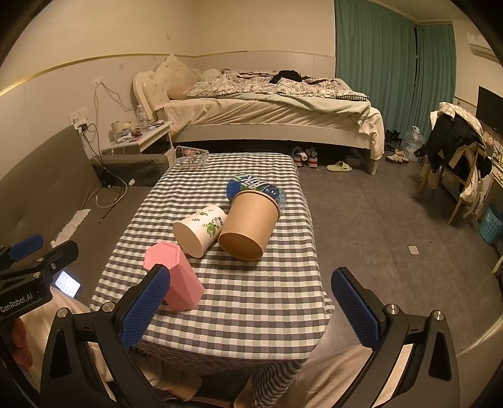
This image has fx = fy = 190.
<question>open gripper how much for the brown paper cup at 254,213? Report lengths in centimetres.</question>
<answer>The brown paper cup at 254,213 has a width of 7.4 centimetres.</answer>
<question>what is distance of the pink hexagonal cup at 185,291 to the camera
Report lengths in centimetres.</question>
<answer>The depth of the pink hexagonal cup at 185,291 is 22.8 centimetres.</answer>
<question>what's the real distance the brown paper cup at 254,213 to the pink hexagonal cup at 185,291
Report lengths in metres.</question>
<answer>distance from the brown paper cup at 254,213 to the pink hexagonal cup at 185,291 is roughly 0.152 metres</answer>
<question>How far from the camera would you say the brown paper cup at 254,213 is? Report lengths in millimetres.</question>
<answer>Looking through the camera, the brown paper cup at 254,213 is about 297 millimetres away.</answer>
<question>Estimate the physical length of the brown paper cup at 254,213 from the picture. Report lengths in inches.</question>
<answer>The true length of the brown paper cup at 254,213, not its pixel size, is 4.5 inches.</answer>
